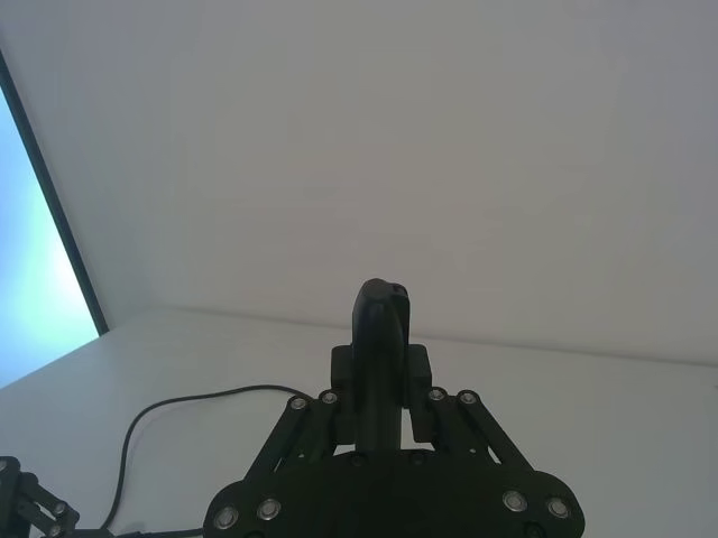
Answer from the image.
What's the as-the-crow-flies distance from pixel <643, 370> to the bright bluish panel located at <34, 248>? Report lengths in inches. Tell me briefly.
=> Roughly 39.9 in.
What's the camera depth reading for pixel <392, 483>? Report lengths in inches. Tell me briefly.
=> Estimated at 4.0 in.
